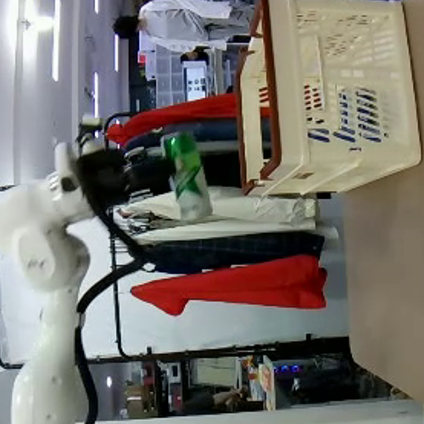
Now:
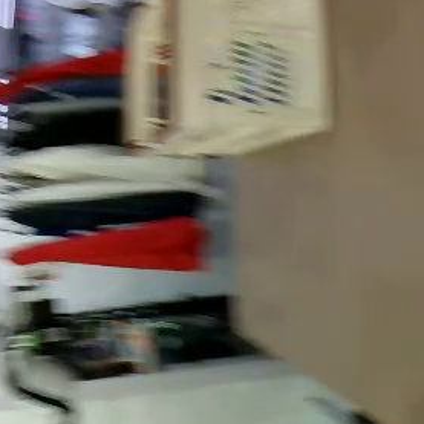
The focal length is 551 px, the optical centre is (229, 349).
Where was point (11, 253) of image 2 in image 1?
[142, 290]
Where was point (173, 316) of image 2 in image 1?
[302, 357]
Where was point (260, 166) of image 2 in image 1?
[367, 200]
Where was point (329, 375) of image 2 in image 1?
out of view
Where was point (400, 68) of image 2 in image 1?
out of view
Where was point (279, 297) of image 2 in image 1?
[386, 324]
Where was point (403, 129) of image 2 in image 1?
out of view
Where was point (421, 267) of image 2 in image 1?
out of view
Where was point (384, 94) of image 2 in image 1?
out of view
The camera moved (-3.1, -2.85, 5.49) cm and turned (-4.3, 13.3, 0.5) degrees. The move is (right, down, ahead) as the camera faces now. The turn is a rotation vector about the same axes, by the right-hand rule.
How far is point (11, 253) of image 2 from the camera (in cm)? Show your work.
Match in image 1: (142, 290)
Lens distortion: too large to triangulate
Depth ~ 190.3 cm
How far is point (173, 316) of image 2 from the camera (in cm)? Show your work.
Match in image 1: (302, 357)
Lens distortion: small
With the camera's turn undone = (302, 357) rotated by (4.3, -13.3, -0.5) degrees = (173, 315)
Shift in y = 315 - 316 = -1 px, too small to triangulate
Depth ~ 313.4 cm
